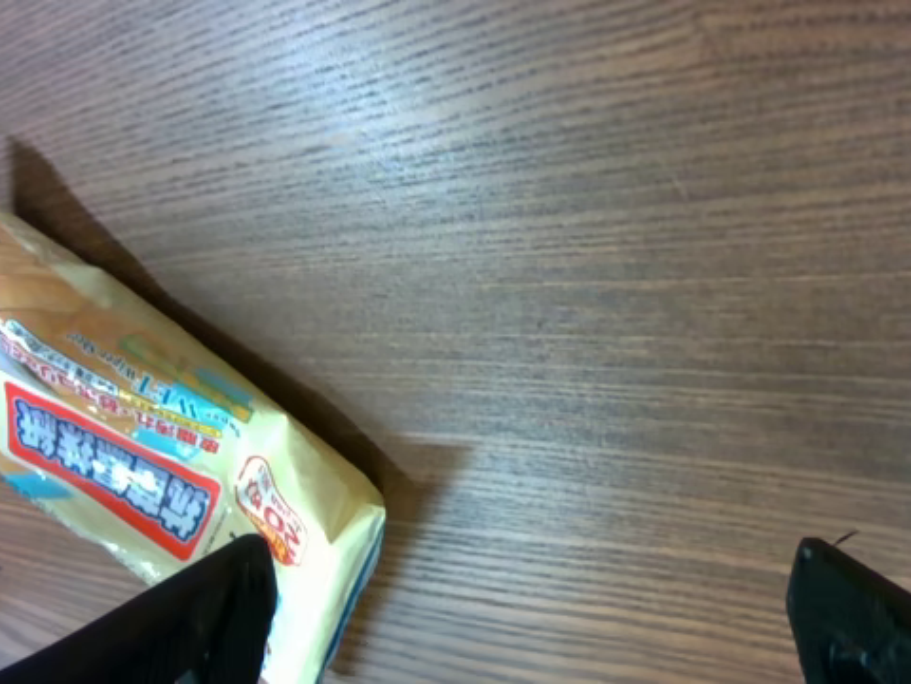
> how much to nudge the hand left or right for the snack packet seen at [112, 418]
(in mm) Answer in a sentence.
To be in line with the snack packet seen at [112, 418], the fingertips should slide 148 millimeters to the left.
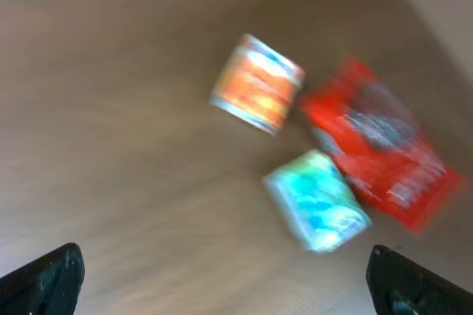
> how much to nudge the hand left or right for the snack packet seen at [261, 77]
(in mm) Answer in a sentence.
To be in line with the snack packet seen at [261, 77], the fingertips should slide 33 millimeters to the right.
